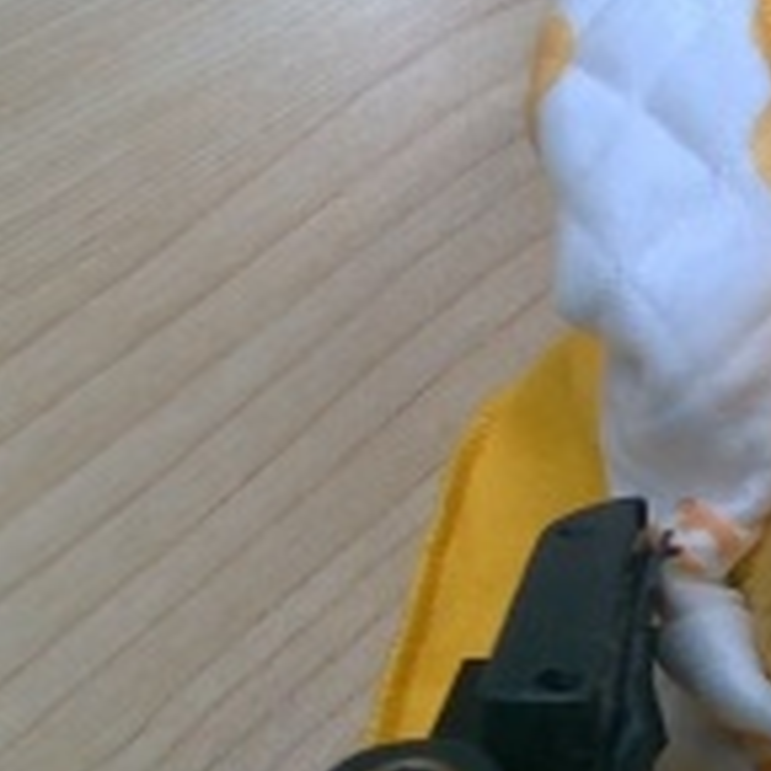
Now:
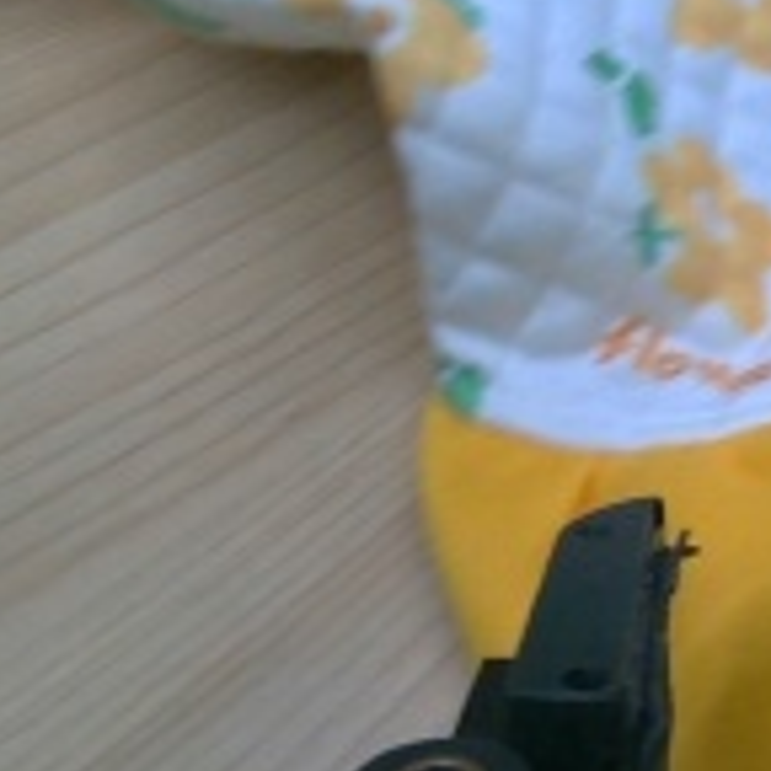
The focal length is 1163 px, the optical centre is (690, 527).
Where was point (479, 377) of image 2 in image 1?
out of view
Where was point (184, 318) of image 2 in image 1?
[67, 732]
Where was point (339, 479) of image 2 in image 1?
out of view
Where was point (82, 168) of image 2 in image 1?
out of view
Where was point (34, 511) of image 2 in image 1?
out of view
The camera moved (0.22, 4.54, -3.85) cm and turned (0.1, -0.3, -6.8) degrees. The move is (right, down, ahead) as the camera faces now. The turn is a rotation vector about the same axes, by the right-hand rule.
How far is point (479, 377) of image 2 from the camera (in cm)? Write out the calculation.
In image 1: out of view, so can't triangulate
Depth by eye ≈ 16.4 cm
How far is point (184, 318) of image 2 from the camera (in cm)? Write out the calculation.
In image 1: (67, 732)
Lens distortion: small
With the camera's turn undone = (67, 732) rotated by (-0.1, 0.3, 6.8) degrees = (55, 659)
Parallax in y = 659 - 318 = 341 px
Pixels from centre = 659 - 527 = 132 px
Depth = (focal length * move down - pixels from centre * move ahead) / parallax = (1163 * 4.54 - 132 * (-3.85)) / 341 = (5280.02 - (-508.2)) / 341 = 5788.22 / 341 = 17.0 cm
